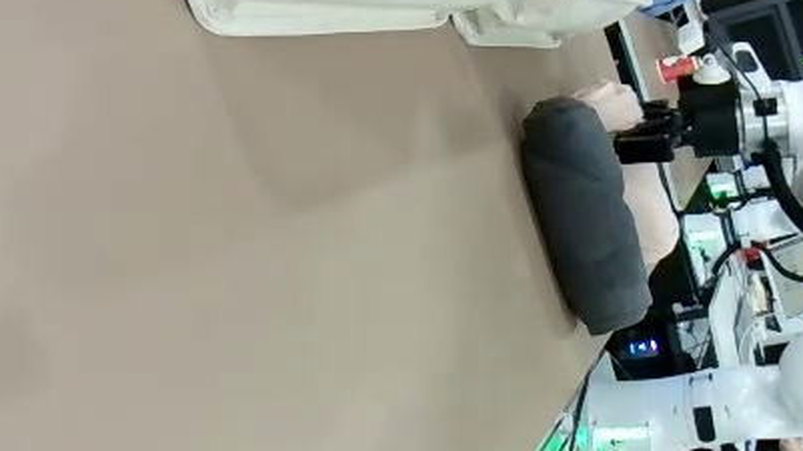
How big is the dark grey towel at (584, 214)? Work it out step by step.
Real span: about 20.9 cm
Edges: (551, 101), (618, 328)
Span in the image = sqrt((618 - 551)^2 + (328 - 101)^2) = 237 px
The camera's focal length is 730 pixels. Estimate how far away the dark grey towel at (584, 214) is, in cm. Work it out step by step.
Depth = focal length * real span / span in the image = 730 * 20.9 / 237 = 64.4 cm
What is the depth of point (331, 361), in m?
0.35
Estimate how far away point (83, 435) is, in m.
0.23
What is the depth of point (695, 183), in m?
2.35
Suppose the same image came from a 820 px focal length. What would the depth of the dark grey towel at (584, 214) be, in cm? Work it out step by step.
Depth = focal length * real span / span in the image = 820 * 20.9 / 237 = 72.3 cm
